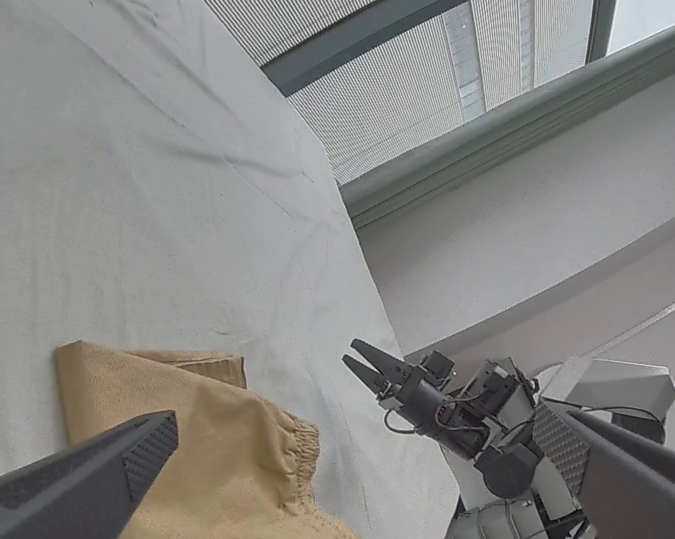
Q1. How far is the spot at x=48, y=500 from where the picture was taken (millimetres)?
A1. 48mm.

Q2. Depth to the spot at x=258, y=218, please. Answer in millimetres.
A2. 641mm.

Q3. please estimate depth for the spot at x=343, y=20
Answer in millimetres.
A3. 1233mm.

